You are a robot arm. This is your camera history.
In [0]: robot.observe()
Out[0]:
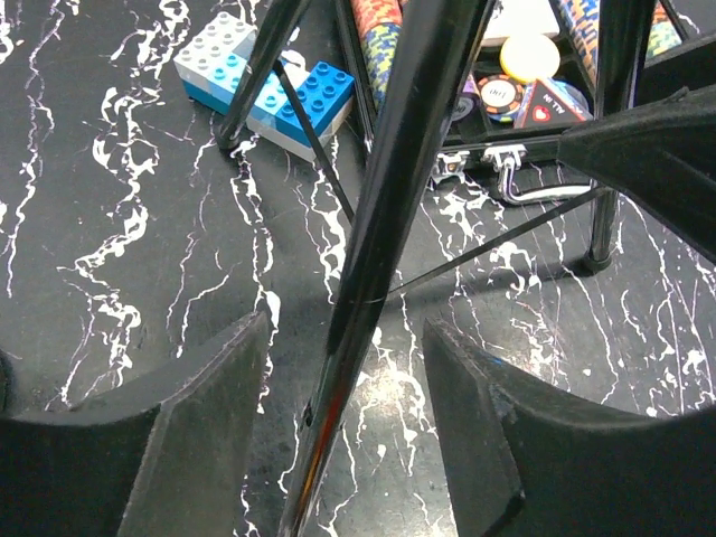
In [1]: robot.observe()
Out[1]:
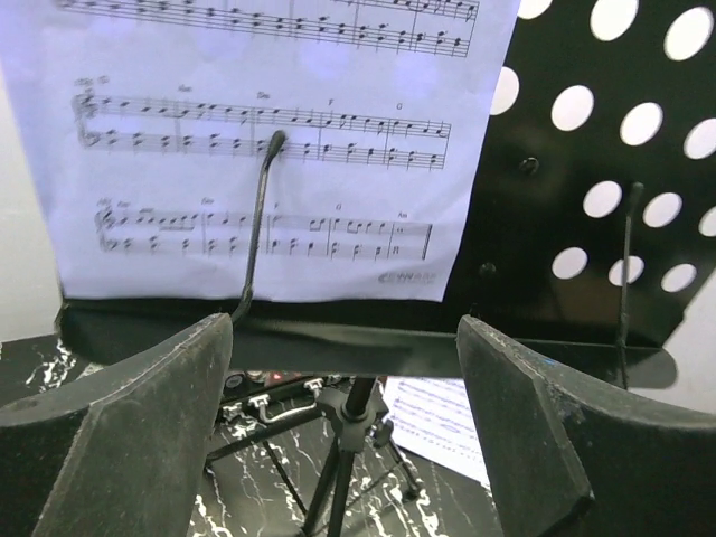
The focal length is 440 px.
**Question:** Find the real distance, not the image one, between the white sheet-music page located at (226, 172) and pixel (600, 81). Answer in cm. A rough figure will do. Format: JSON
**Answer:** {"answer_cm": 19}

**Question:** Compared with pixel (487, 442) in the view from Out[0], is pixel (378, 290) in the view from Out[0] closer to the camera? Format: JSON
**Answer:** {"answer": false}

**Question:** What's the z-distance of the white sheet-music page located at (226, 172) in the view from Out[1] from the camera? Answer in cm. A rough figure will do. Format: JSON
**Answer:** {"answer_cm": 21}

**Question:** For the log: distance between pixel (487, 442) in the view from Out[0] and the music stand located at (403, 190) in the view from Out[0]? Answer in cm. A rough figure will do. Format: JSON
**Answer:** {"answer_cm": 5}

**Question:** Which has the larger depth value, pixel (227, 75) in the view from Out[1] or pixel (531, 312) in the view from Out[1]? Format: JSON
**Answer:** {"answer": "pixel (531, 312) in the view from Out[1]"}

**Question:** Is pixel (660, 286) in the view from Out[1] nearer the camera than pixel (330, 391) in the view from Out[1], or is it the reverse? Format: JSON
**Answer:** {"answer": "pixel (660, 286) in the view from Out[1]"}

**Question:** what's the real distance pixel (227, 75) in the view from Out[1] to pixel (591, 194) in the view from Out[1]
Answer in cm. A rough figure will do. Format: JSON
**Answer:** {"answer_cm": 20}

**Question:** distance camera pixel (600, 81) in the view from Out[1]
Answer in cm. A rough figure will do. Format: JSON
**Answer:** {"answer_cm": 22}

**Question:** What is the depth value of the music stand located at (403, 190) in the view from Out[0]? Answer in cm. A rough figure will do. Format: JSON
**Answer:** {"answer_cm": 9}

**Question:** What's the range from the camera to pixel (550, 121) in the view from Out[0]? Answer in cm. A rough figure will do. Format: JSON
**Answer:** {"answer_cm": 35}

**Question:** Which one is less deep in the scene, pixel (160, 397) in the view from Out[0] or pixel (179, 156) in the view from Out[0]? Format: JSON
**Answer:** {"answer": "pixel (160, 397) in the view from Out[0]"}

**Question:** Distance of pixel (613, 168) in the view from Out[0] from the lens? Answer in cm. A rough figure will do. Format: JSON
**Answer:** {"answer_cm": 15}

